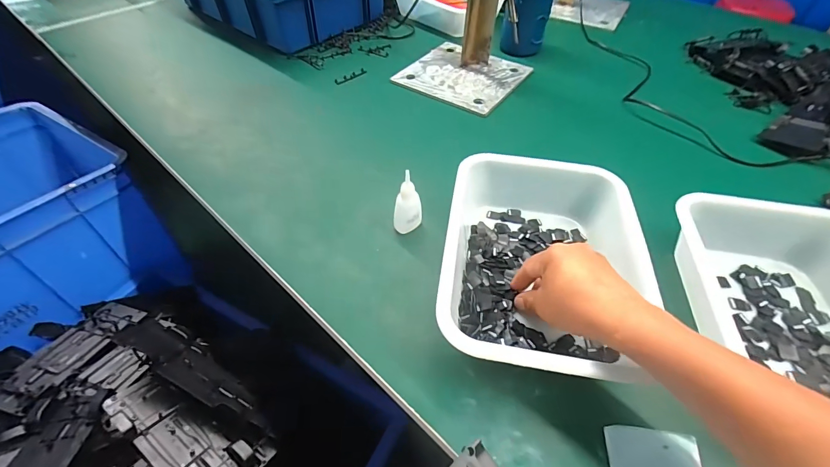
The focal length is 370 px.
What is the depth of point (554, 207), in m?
0.338
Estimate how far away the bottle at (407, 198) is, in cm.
41.3
